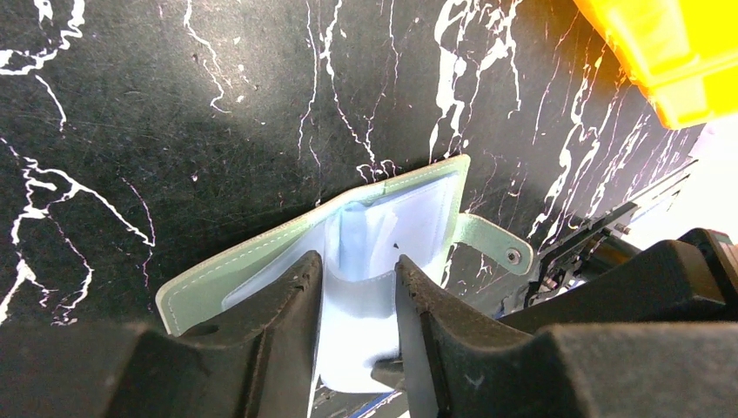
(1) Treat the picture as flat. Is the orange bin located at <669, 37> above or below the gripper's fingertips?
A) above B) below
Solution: A) above
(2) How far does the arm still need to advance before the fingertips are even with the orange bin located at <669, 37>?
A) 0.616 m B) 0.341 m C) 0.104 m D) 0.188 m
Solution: C) 0.104 m
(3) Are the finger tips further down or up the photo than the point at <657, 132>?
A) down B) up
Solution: A) down
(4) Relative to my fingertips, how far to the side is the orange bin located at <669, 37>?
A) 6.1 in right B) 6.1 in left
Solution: A) 6.1 in right
